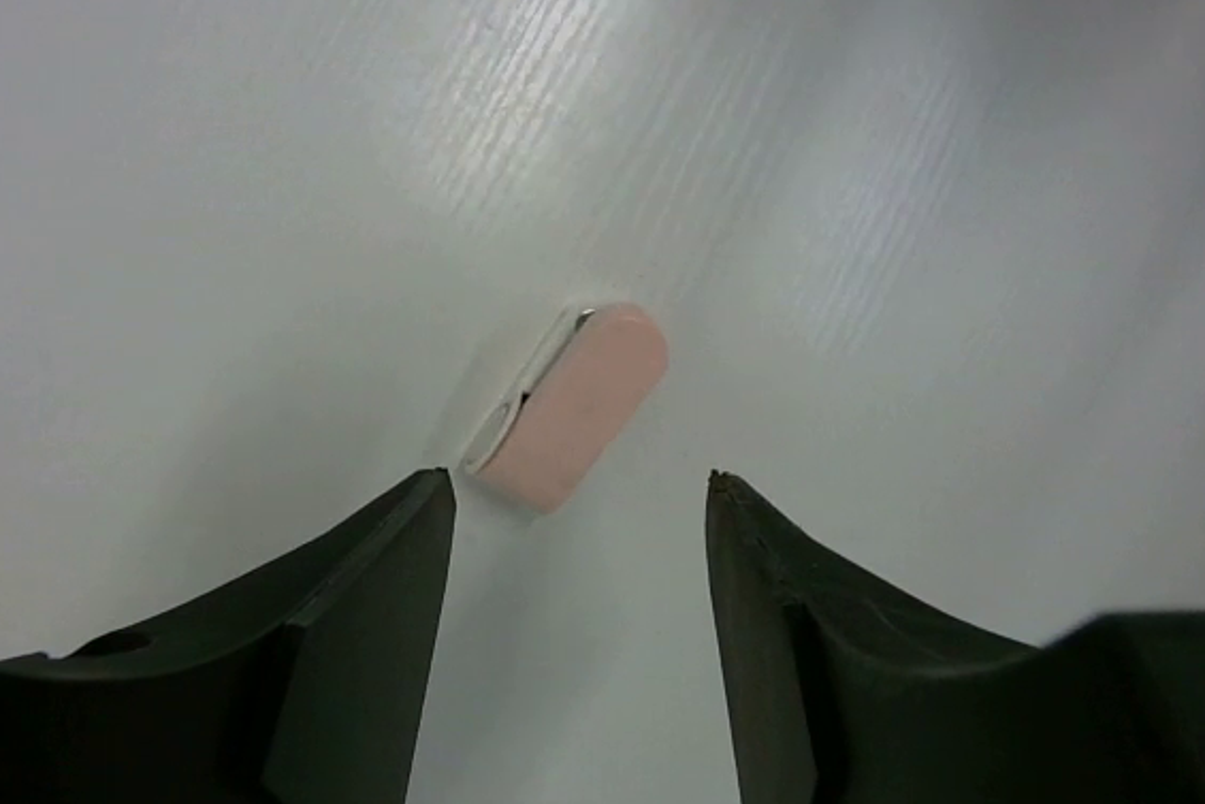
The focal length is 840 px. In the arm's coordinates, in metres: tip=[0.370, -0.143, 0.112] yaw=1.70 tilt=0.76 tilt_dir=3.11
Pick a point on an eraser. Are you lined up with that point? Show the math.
Eraser: pixel (570, 404)
Spot straight below the gripper: (536, 415)
Gap right in the image ≈ 0.010 m
Gap up in the image ≈ 0.003 m
Image right, in the arm's axes = (cos(yaw), sin(yaw)) = (cos(1.70), sin(1.70)) = (-0.129, 0.992)
Image up, in the arm's axes = (-sin(yaw), cos(yaw)) = (-0.992, -0.129)
Move = gap right · image right + gap up · image up = 0.010 · (-0.129, 0.992) + 0.003 · (-0.992, -0.129) = (-0.004, 0.010) m
Target = tip + move = (0.370, -0.143) + (-0.004, 0.010) = (0.366, -0.133) m
Distance to move = √((-0.004)² + 0.010²) = 0.011 m
Lined up (within 0.02 m)? 0.011 < 0.02, so yes
